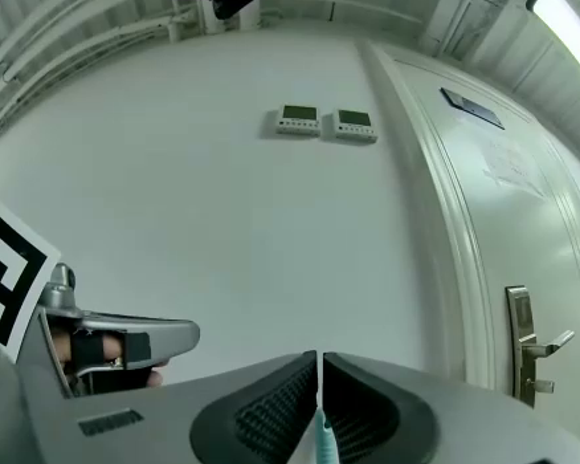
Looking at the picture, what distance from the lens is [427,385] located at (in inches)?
1.97

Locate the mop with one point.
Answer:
[325, 448]

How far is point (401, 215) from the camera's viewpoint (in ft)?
0.974

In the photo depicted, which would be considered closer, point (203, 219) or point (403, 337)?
point (403, 337)

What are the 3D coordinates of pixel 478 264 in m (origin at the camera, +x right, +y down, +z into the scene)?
(0.337, 0.052, 0.263)

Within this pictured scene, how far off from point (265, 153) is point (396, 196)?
241mm

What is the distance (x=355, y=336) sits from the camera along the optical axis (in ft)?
0.729

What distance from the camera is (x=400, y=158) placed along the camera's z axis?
1.158 feet

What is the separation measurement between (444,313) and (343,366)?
0.833ft

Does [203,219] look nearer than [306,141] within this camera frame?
Yes

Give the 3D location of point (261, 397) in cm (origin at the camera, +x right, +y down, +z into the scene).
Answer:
(-1.2, 5.7, 5.8)

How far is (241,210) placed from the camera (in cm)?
29.8

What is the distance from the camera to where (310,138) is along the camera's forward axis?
368mm

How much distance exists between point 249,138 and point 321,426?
45.5 cm

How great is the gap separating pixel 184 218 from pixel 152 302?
129 millimetres

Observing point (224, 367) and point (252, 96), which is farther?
point (252, 96)

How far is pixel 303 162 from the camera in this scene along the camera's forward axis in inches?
13.40

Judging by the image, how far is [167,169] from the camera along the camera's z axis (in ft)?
1.107
